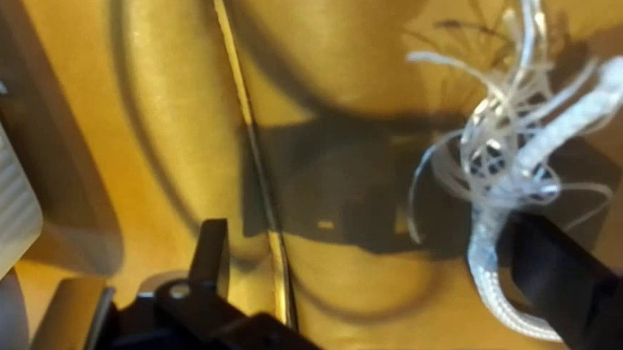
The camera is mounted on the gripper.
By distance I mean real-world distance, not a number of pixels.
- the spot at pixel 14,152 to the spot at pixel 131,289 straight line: 7.3cm.
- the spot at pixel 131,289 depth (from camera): 21.8cm.
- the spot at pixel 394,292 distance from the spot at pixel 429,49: 8.4cm.
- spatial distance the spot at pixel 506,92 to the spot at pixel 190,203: 11.0cm.
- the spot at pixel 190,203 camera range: 18.7cm.
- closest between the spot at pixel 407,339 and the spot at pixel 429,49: The spot at pixel 429,49.
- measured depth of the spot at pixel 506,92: 13.9cm.
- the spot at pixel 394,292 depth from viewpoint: 18.3cm.
